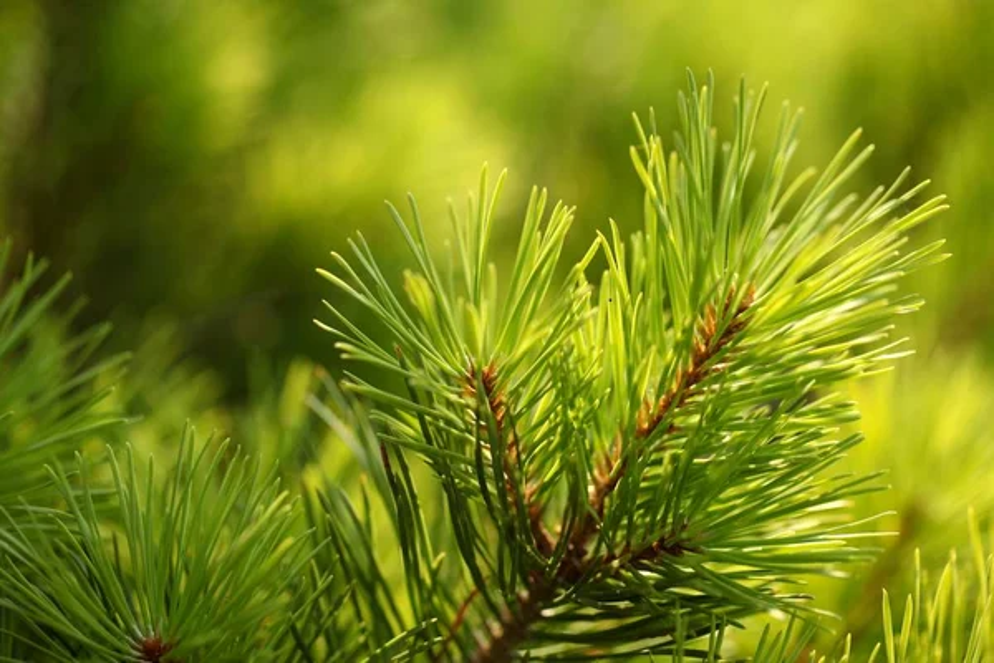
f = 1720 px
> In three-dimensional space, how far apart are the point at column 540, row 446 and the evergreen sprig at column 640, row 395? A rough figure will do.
Around 3 centimetres.
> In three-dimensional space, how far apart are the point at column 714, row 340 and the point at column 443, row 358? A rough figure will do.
Around 7 centimetres.
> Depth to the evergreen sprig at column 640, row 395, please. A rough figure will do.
The evergreen sprig at column 640, row 395 sits about 45 centimetres away.
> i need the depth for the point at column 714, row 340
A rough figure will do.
I'd say 45 centimetres.
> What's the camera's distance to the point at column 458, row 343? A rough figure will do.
The camera is 44 centimetres from the point at column 458, row 343.
